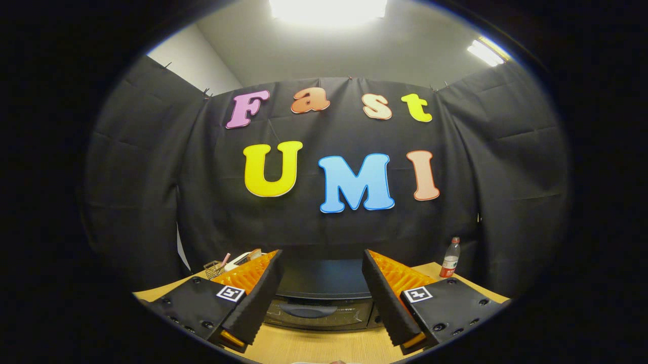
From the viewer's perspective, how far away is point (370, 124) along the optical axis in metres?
0.868

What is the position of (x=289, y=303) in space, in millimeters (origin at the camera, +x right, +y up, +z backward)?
(-77, -263, -248)

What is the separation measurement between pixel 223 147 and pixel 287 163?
469 millimetres

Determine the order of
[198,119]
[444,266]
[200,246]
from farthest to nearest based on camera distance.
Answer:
[198,119] → [200,246] → [444,266]

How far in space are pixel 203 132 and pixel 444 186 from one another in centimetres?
162.2

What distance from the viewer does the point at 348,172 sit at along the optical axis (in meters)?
0.806

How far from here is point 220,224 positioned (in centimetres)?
76.0

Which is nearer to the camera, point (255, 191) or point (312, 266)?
point (312, 266)

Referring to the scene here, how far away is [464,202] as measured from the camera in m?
0.705

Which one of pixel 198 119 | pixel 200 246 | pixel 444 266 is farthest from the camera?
pixel 198 119

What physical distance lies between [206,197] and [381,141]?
107.5cm

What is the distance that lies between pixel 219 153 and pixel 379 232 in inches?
41.29

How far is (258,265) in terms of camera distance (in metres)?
0.108

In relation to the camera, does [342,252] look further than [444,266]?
Yes

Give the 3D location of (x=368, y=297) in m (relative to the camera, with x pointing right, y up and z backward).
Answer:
(0.077, -0.237, -0.243)

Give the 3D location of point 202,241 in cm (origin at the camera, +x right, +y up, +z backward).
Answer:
(-74.8, -35.9, -72.7)

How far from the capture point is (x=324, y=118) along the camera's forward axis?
881 mm

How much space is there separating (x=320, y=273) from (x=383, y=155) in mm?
706

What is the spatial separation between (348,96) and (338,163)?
55.9 cm

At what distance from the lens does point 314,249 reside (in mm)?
740

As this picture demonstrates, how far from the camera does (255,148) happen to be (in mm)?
848

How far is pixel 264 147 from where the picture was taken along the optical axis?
846mm
